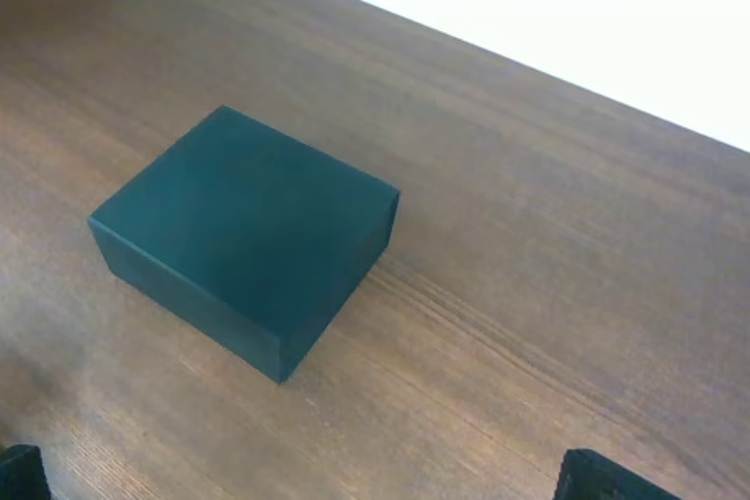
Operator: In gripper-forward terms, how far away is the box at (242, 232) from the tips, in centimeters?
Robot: 34.5 cm
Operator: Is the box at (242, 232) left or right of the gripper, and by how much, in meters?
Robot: 0.051 m to the left
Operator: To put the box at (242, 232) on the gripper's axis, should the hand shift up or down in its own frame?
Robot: down
